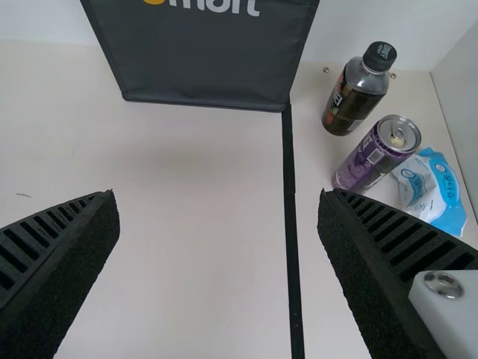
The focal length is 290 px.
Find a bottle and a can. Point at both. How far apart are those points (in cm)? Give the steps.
Bottle: pixel (361, 87), depth ≈ 42.3 cm
Can: pixel (393, 137), depth ≈ 35.3 cm
Offset in the image plane ≈ 8.3 cm
Depth offset = 42.3 − 35.3 = 7.0 cm
Straight-line distance = √(offset in the image plane² + depth offset²) = √(8.3² + 7.0²) = 10.9 cm
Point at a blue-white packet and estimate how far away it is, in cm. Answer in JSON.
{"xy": [429, 187], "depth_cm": 42.4}
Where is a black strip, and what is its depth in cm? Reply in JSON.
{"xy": [287, 141], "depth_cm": 51.8}
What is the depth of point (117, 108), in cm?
52.2
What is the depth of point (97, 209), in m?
0.097
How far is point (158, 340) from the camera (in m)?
0.374
